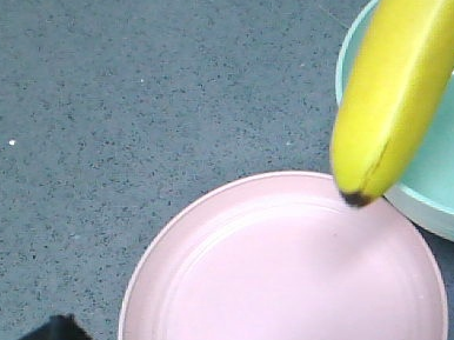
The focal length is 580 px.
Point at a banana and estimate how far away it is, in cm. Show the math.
Pixel: (425, 21)
Edge pixels: (357, 56), (440, 99)
Size in pixels = √((440 − 357)² + (99 − 56)²) = 93 px
Actual size ≈ 3.8 cm
Depth = focal length × actual size ÷ size in pixels = 580 × 3.8 ÷ 93 = 23.7 cm
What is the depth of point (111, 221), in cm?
42.1
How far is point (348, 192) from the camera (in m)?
0.236
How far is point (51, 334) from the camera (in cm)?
9.0
